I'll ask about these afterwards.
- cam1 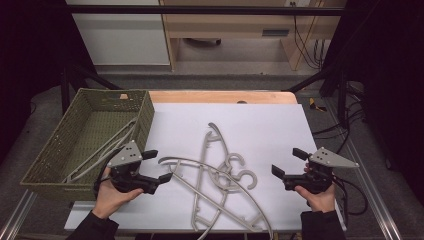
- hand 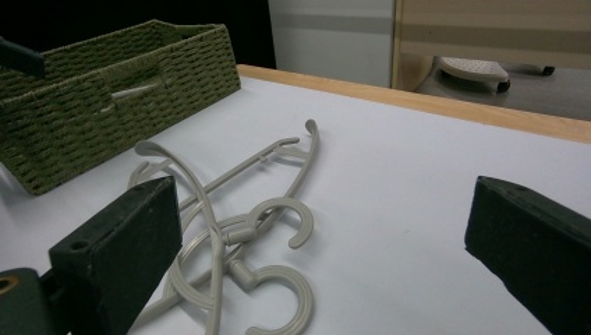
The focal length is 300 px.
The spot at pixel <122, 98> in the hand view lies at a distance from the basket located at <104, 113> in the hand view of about 32 mm.
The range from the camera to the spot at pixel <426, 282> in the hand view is 236 mm.
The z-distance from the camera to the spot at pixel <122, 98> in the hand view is 437 mm.
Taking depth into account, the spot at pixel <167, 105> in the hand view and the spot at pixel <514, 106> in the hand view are 1638 mm apart.
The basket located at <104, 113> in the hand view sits 424 mm from the camera.
